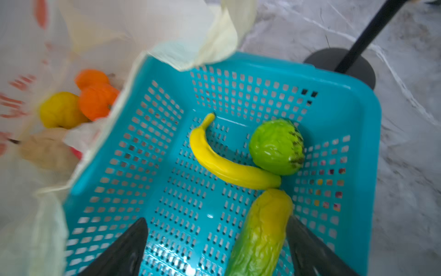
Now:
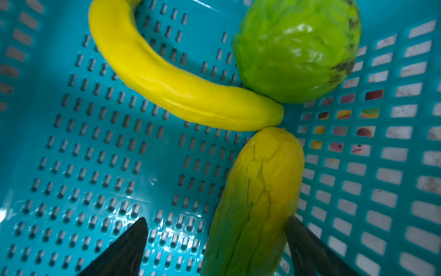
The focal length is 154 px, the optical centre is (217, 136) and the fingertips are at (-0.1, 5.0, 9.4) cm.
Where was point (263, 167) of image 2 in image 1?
[260, 210]
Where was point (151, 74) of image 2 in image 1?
[211, 160]
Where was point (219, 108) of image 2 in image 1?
[240, 177]
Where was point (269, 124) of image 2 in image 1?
[270, 186]
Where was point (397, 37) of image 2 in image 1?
[339, 141]
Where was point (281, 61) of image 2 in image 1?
[265, 158]
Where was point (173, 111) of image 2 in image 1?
[219, 177]
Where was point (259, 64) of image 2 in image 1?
[257, 158]
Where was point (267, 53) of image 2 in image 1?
[259, 155]
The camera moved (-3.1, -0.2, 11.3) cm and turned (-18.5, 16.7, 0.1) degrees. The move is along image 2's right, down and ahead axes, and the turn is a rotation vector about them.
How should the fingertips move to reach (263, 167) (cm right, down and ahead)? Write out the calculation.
In image 1: (260, 210)
Lens distortion: small
Corrected for the turn = (260, 210) rotated by (18.5, -16.7, -0.1) degrees = (212, 154)
Disparity in x = 212 - 263 = -51 px
Pixels from centre = 212 - 217 = -5 px
Depth = (focal length * move right - pixels from centre * move ahead) / disparity = (154 * (-3.1) - (-5) * 11.3) / (-51) = (-477.4 - (-56.5)) / (-51) = -420.9 / (-51) = 8.3 cm
Right of the camera: about 2.5 cm
Down from the camera: about 1.5 cm
From the fingertips = (right, down, depth) - fingertips = (2.5, 1.5, 8.3) - (-0.1, 5.0, 9.4) = (2.6, -3.5, -1.1) cm
Between the fingers? no
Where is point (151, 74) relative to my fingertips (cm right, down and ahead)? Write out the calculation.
In image 1: (211, 160)
Lens distortion: small, but non-square pixels can throw off triangulation
Estimated depth: about 8.7 cm
Right of the camera: about -3.7 cm
Down from the camera: about -3.3 cm
From the fingertips = (right, down, depth) - fingertips = (-3.7, -3.3, 8.7) - (-0.1, 5.0, 9.4) = (-3.6, -8.3, -0.7) cm
Between the fingers? no
